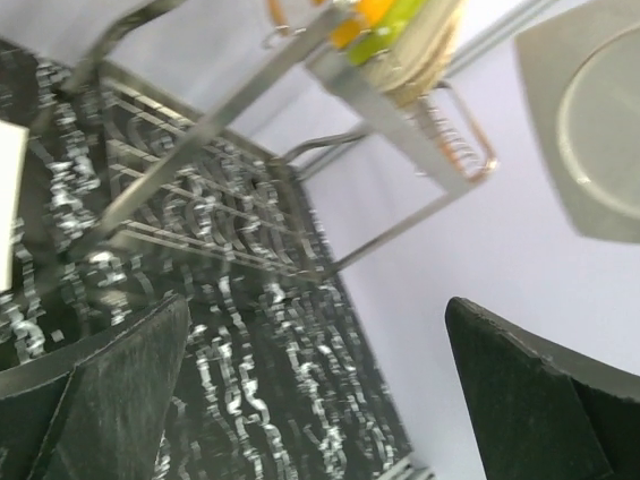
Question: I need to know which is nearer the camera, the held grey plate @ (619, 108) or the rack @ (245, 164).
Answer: The closer one is the held grey plate.

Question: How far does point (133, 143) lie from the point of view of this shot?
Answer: 25.3 inches from the camera.

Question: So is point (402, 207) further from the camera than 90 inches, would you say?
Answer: No.

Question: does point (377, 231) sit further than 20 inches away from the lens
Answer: Yes.

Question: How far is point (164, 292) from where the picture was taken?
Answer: I'd estimate 22.7 inches.

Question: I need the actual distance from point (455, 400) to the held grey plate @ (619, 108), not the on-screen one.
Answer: That's roughly 26.6 inches.

